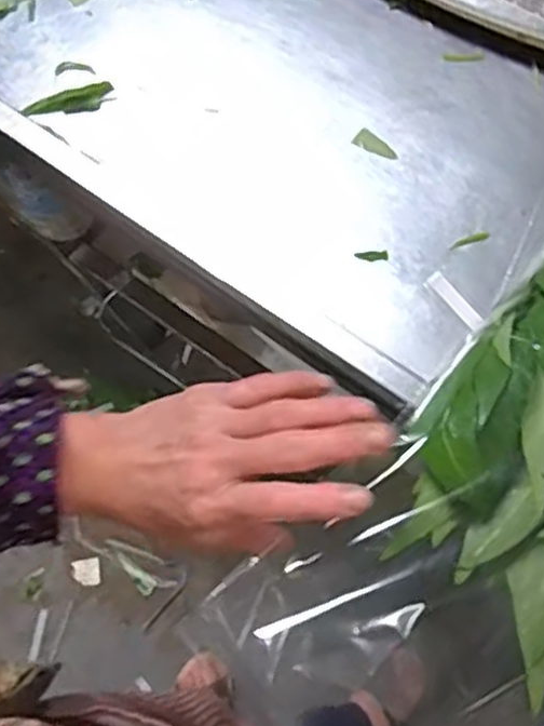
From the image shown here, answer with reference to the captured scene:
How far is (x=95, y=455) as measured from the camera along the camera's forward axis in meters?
0.41

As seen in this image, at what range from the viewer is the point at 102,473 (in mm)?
411

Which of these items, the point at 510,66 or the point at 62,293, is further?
the point at 62,293

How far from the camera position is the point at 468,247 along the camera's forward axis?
1.818 feet

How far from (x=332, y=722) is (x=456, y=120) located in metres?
0.88

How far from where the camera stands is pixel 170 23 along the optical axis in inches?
25.38

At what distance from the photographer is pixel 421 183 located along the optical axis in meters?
0.58

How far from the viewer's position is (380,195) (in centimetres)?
58.2

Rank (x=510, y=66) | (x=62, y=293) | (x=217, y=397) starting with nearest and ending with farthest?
1. (x=217, y=397)
2. (x=510, y=66)
3. (x=62, y=293)

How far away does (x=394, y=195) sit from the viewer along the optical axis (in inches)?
22.80

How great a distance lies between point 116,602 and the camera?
1252mm

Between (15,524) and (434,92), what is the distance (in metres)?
0.45

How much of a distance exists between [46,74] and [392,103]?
0.29 m

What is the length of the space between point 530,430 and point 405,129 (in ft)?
0.95

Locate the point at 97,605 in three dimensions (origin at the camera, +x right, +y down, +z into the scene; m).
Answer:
(-0.263, 0.370, 1.251)

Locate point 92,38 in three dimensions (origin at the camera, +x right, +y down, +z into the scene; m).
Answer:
(-0.154, -0.280, 0.649)

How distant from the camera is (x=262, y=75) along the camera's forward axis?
63.0 centimetres

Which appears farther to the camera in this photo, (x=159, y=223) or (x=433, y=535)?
(x=159, y=223)

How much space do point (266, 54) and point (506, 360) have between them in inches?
14.42

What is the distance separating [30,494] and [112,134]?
350mm

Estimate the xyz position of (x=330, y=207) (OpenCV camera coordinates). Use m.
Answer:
(0.047, -0.123, 0.588)

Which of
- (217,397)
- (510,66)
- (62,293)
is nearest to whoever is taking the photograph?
(217,397)

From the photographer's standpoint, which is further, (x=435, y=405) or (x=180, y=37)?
(x=180, y=37)
